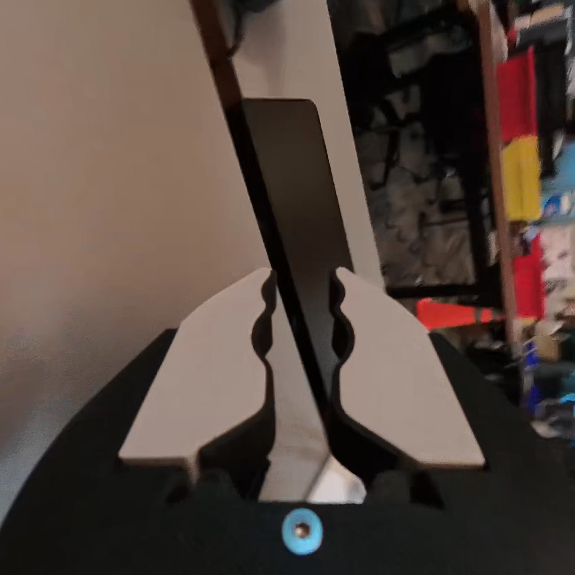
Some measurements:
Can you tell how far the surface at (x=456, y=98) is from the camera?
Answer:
1478 mm
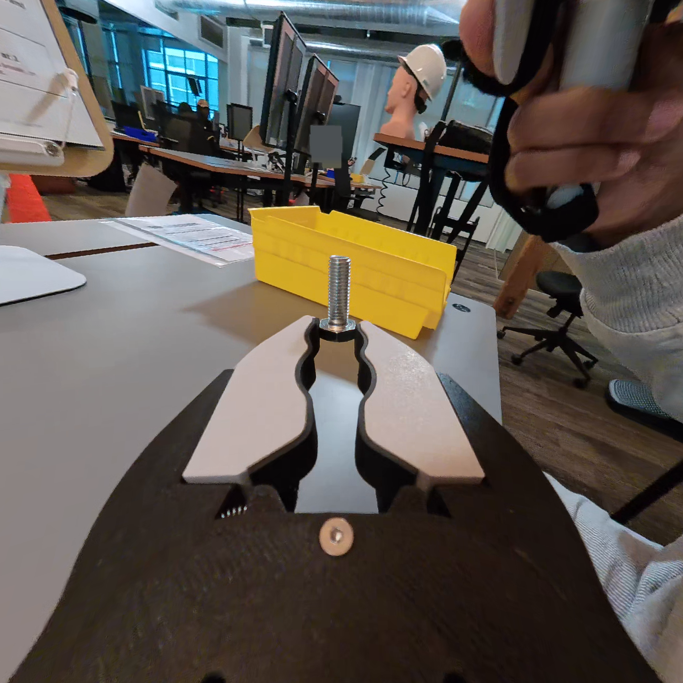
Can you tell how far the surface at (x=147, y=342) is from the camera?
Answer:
278 mm
